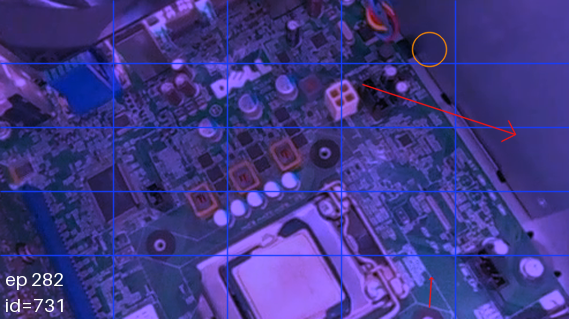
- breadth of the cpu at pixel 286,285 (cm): 3
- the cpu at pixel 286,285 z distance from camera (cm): 17
